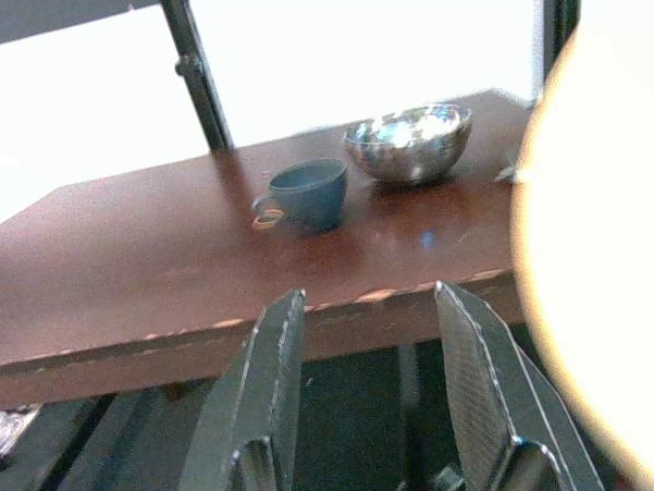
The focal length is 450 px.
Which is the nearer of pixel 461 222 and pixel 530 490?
pixel 530 490

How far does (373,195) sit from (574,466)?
0.561m

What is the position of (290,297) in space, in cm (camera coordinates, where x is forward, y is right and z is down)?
(10.0, -0.8, 1.2)

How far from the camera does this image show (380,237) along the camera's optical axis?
20.07 inches

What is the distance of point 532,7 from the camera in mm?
916

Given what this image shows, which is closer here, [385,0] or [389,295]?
[389,295]

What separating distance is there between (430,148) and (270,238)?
233 millimetres

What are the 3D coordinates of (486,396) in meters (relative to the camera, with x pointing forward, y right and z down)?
(0.074, 0.027, 0.026)

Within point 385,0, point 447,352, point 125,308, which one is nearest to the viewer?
point 447,352

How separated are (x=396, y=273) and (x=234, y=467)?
15.03 inches

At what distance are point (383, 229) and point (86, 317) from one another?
36.8 centimetres

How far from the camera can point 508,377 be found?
0.242 feet

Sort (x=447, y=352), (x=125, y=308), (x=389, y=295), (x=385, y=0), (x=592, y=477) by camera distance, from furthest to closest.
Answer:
1. (x=385, y=0)
2. (x=125, y=308)
3. (x=389, y=295)
4. (x=447, y=352)
5. (x=592, y=477)

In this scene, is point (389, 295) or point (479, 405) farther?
point (389, 295)

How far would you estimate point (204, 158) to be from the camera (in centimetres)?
111.1

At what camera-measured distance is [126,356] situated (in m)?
0.463

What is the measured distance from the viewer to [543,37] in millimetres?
934

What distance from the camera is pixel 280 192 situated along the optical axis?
51.6 centimetres

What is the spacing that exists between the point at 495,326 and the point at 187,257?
56.3 centimetres

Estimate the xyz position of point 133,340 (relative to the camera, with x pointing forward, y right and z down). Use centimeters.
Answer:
(46.0, -19.9, 9.8)

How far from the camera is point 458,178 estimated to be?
23.27 inches

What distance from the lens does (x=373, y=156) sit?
0.579 meters
